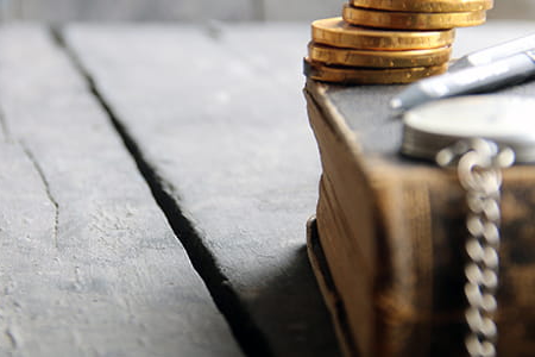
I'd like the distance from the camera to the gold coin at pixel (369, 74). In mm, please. ~293mm
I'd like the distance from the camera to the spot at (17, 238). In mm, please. ~330mm
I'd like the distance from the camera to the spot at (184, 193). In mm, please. ~357mm
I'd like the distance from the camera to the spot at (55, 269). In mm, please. ~313mm
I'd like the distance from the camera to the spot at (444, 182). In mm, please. ~251mm
